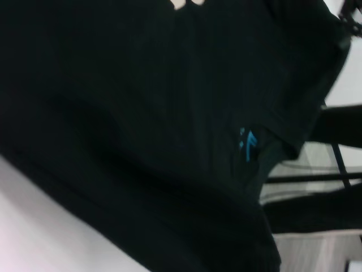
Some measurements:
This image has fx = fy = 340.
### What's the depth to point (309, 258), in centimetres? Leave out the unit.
109.7

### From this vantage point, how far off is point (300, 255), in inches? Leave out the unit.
41.2

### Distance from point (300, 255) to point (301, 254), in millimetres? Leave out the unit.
10

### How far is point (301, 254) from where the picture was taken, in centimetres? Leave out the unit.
105.4

